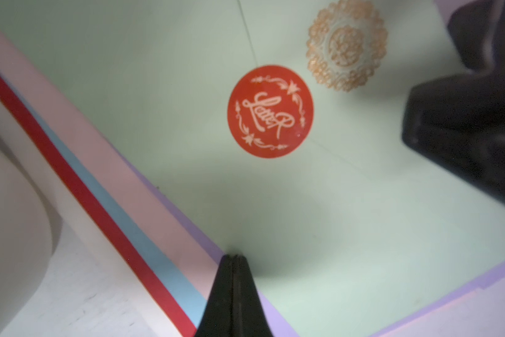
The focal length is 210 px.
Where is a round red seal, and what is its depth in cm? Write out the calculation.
Location: (271, 105)
Endpoints: (227, 111), (313, 111)
Apparent size = 313 - 227 = 86 px
Physical size: about 3.3 cm
Depth = focal length * physical size / apparent size = 210 * 3.3 / 86 = 8.1 cm
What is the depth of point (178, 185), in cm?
8.8
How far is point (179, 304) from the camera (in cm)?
10.4
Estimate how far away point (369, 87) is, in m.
0.076
